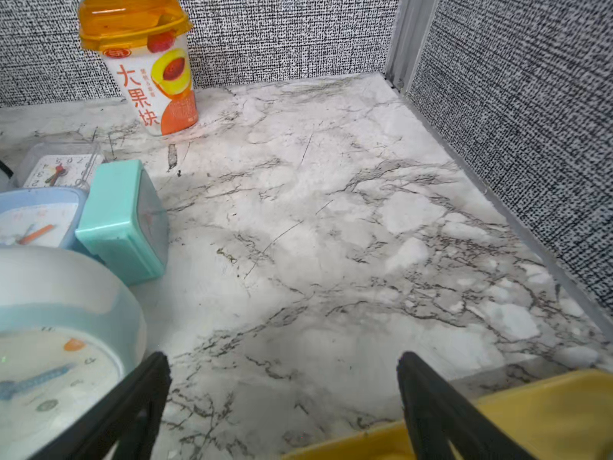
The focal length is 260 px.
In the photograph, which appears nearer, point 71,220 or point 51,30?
point 71,220

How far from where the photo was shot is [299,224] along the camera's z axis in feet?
0.72

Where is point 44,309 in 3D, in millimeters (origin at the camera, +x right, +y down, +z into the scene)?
(-94, 27, 85)

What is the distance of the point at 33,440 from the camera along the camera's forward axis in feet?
0.36

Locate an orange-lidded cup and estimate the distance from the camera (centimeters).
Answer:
(149, 67), 22.8 centimeters

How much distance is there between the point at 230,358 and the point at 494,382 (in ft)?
0.50

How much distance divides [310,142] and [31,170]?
0.28 metres

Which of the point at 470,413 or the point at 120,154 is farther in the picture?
the point at 120,154

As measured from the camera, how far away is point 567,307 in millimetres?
190

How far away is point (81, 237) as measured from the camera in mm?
135

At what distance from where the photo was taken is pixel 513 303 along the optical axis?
0.19 m

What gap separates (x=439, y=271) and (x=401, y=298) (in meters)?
0.04

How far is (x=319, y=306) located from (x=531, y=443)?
0.393ft

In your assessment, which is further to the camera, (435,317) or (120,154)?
(120,154)

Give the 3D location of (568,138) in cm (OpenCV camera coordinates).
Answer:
(23.4, -7.7, 25.1)

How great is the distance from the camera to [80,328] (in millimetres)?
97

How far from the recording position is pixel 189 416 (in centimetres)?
13.6

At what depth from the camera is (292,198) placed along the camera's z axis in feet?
0.78
